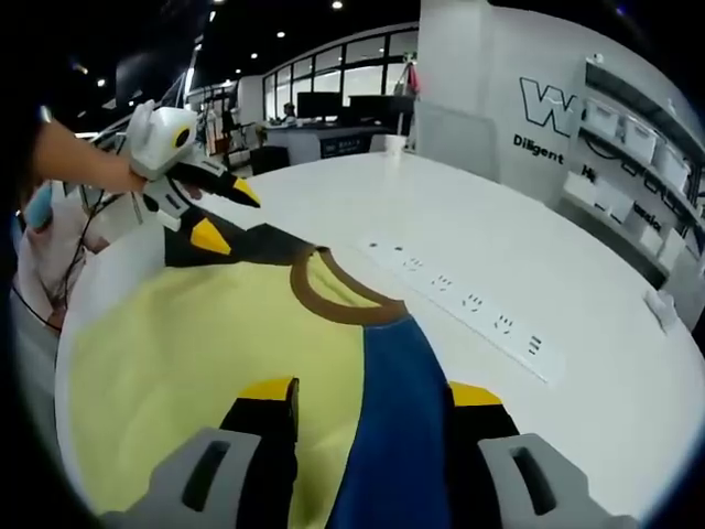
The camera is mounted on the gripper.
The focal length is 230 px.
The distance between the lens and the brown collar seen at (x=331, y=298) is 22.2 cm.
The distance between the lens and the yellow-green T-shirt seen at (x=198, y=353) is 16.2 cm.
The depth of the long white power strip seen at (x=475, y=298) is 23.5 cm.
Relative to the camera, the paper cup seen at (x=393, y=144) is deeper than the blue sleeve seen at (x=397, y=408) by 54.5 cm.
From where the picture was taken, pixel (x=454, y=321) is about 21.1 cm away.
